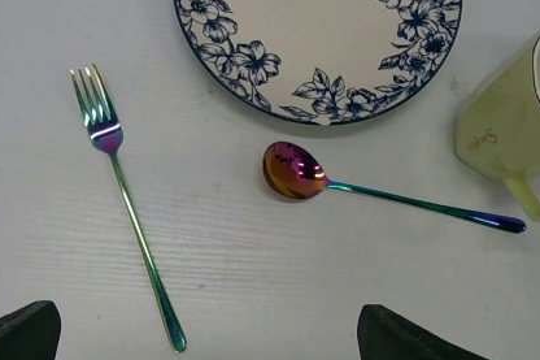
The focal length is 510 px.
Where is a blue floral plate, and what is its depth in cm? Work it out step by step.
Location: (323, 29)
Endpoints: (182, 29), (457, 29)
Apparent span = 457 - 182 = 275 px
Physical span: about 20.3 cm
Depth = focal length * physical span / apparent span = 510 * 20.3 / 275 = 37.6 cm
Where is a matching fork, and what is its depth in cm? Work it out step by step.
Location: (100, 120)
Endpoints: (81, 68), (186, 347)
Apparent span = sqrt((186 - 81)^2 + (347 - 68)^2) = 298 px
Physical span: about 21.7 cm
Depth = focal length * physical span / apparent span = 510 * 21.7 / 298 = 37.1 cm
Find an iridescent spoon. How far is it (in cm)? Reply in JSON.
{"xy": [294, 174], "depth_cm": 35.1}
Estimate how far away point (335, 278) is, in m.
0.367
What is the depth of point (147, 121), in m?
0.371
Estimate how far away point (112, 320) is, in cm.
35.4
